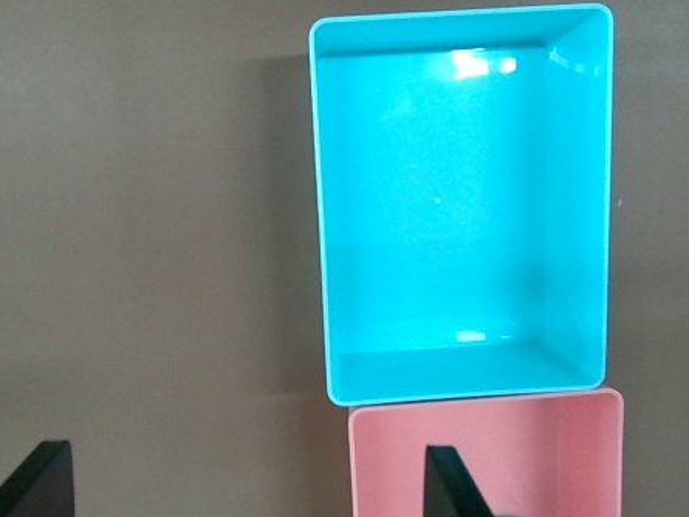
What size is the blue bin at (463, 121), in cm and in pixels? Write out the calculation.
Actual span: about 31.8 cm
Edges: (459, 10), (479, 395)
Span in pixels = sqrt((479 - 459)^2 + (395 - 10)^2) = 386 px
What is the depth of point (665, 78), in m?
0.575
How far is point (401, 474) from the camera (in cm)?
62.4
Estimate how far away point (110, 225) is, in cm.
58.5
